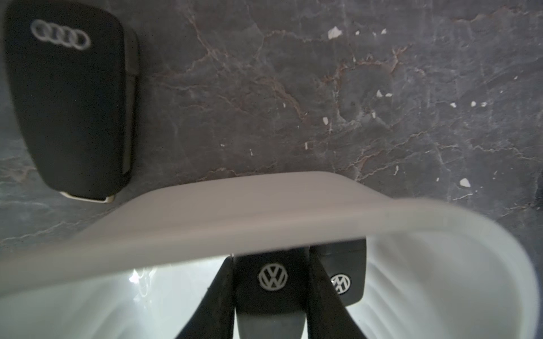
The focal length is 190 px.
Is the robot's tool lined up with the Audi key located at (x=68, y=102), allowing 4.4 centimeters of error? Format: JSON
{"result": false}
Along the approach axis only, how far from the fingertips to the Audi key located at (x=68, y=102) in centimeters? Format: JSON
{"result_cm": 0.7}
